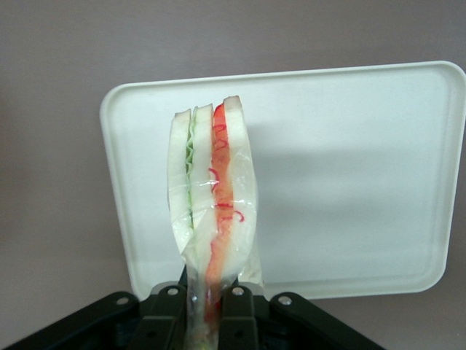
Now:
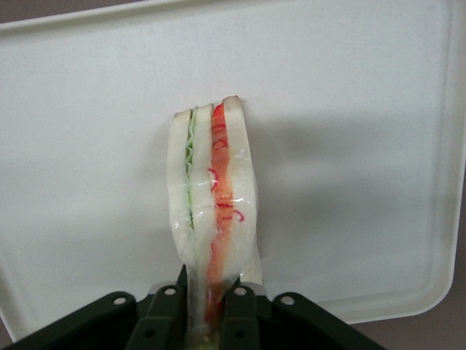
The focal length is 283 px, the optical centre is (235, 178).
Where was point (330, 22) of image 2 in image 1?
[374, 91]
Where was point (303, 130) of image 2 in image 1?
[351, 156]
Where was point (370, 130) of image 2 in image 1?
[394, 159]
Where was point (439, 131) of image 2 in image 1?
[439, 163]
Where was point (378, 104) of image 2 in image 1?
[400, 143]
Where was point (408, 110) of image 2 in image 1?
[419, 148]
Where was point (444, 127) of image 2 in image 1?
[443, 161]
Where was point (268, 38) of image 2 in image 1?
[335, 97]
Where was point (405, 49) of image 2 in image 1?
[420, 111]
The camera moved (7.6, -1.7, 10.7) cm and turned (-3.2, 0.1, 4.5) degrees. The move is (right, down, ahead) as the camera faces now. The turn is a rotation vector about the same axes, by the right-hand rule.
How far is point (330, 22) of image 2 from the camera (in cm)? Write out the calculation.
In image 1: (374, 91)
Lens distortion: small
Corrected for the turn = (374, 91) rotated by (3.2, -0.1, -4.5) degrees = (368, 63)
Parallax in y = 63 − 22 = 41 px
Pixels from centre = 63 − 178 = -115 px
Depth = (focal length × move down − pixels from centre × move ahead) ÷ parallax = (283 × (-1.7) − (-115) × 10.7) ÷ 41 = (-481.1 − (-1230.5)) ÷ 41 = 749.4 ÷ 41 = 18.3 cm
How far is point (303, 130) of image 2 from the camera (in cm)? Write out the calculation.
In image 1: (351, 156)
Lens distortion: small
Corrected for the turn = (351, 156) rotated by (3.2, -0.1, -4.5) degrees = (348, 131)
Parallax in x = 348 − 303 = 45 px
Pixels from centre = 348 − 235 = 113 px
Depth = (focal length × move right − pixels from centre × move ahead) ÷ parallax = (283 × 7.6 − 113 × 10.7) ÷ 45 = (2150.8 − 1209.1) ÷ 45 = 941.7 ÷ 45 = 20.9 cm
